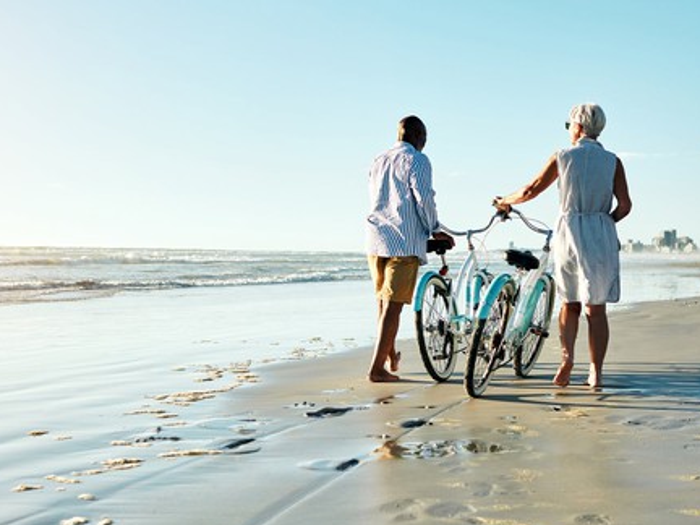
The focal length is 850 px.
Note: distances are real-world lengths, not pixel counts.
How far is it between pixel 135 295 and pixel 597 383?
1469 cm

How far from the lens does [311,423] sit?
4.87 meters

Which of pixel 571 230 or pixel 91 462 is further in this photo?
pixel 571 230

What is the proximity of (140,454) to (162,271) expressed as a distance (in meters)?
30.8

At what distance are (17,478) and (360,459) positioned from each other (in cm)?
151

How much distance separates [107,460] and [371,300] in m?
13.3

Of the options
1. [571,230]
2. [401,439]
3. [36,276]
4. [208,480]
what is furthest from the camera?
[36,276]

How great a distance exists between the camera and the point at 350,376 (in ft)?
22.8

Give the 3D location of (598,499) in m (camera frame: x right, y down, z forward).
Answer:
(0.93, 0.88, 3.11)

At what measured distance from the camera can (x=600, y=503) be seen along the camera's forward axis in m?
3.07

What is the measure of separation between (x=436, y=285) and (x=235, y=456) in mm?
2913

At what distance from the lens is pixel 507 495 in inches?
126

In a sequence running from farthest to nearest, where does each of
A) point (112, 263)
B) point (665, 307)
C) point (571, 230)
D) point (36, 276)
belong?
point (112, 263), point (36, 276), point (665, 307), point (571, 230)

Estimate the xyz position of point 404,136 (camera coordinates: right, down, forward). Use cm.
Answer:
(43, -99, 672)

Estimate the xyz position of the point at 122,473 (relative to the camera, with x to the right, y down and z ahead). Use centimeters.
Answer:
(-99, 92, 366)

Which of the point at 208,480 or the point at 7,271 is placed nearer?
the point at 208,480

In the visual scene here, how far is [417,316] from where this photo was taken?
6.21 metres

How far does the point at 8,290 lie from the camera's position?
66.5 feet

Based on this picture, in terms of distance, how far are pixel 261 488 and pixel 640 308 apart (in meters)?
11.2

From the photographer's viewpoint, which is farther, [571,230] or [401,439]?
[571,230]

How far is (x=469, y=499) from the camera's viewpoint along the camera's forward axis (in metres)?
3.13

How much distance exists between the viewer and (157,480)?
3537mm

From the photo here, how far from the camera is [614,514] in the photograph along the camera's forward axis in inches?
115
